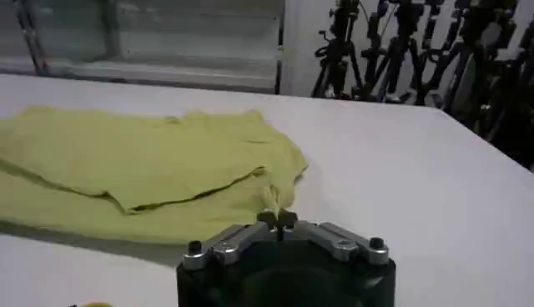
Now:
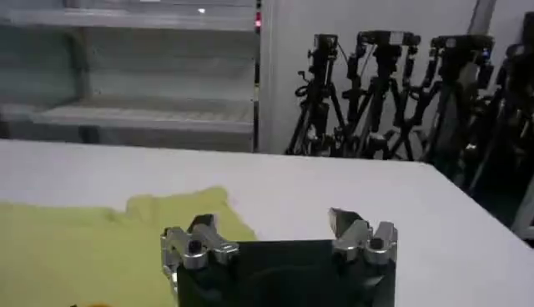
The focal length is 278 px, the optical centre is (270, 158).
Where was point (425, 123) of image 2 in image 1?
[442, 86]
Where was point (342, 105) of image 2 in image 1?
[360, 65]
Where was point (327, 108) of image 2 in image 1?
[346, 66]
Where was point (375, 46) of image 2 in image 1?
[397, 5]
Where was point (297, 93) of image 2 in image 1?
[317, 54]
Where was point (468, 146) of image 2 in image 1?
[482, 106]
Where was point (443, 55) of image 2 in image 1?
[466, 15]
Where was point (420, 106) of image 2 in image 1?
[439, 69]
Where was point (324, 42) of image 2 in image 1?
[346, 1]
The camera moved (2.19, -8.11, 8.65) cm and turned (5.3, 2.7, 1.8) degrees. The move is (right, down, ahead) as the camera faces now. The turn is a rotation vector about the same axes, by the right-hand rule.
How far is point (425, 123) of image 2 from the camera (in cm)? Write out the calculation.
Same point in image 1: (442, 86)
Lens distortion: small
Without the rotation = (442, 86) rotated by (-5.3, -2.7, -1.8) degrees = (419, 110)
Parallax in y = 110 - 123 = -13 px
Pixels from centre = 110 - 158 = -48 px
Depth = (focal length × move down - pixels from centre × move ahead) / parallax = (278 × (-8.11) - (-48) × 8.65) / (-13) = (-2254.58 - (-415.2)) / (-13) = -1839.38 / (-13) = 141.5 cm
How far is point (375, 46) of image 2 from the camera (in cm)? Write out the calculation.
Same point in image 1: (397, 5)
Lens distortion: small
Without the rotation = (397, 5) rotated by (-5.3, -2.7, -1.8) degrees = (372, 36)
Parallax in y = 36 - 46 = -10 px
Pixels from centre = 36 - 158 = -122 px
Depth = (focal length × move down - pixels from centre × move ahead) / parallax = (278 × (-8.11) - (-122) × 8.65) / (-10) = (-2254.58 - (-1055.3)) / (-10) = -1199.28 / (-10) = 119.9 cm
